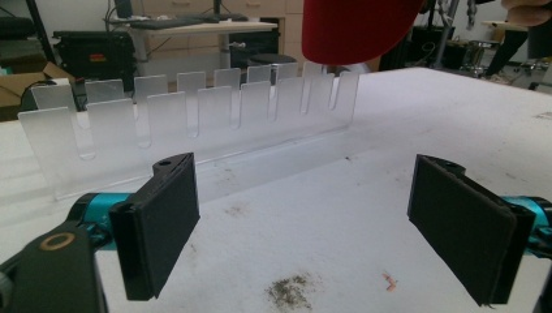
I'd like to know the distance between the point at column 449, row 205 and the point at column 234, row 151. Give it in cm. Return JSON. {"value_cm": 21.2}
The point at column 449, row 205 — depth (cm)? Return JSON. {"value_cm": 8.2}
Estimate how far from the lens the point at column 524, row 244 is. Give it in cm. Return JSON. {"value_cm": 6.3}
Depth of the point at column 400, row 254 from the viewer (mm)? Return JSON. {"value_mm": 173}
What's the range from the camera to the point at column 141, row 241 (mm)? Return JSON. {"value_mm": 65}
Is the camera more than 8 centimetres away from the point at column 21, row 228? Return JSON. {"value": true}
